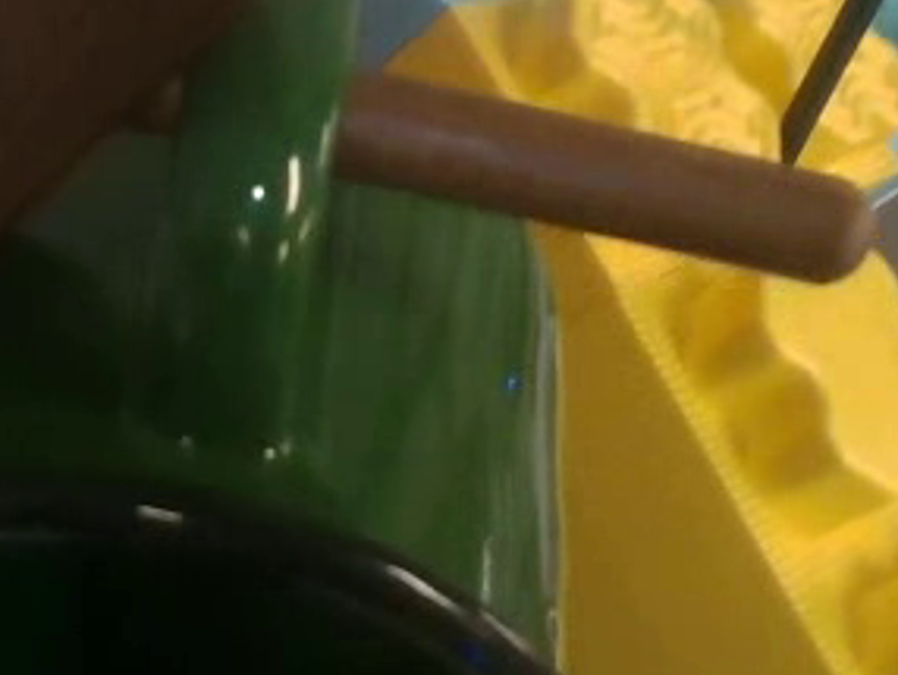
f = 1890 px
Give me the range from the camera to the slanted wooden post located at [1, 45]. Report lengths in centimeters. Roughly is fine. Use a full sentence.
The slanted wooden post located at [1, 45] has a depth from the camera of 15cm.
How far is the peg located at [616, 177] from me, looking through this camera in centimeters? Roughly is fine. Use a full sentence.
In this image, the depth of the peg located at [616, 177] is roughly 16cm.
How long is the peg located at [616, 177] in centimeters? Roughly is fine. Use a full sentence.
The real-world length of the peg located at [616, 177] comes to approximately 5cm.
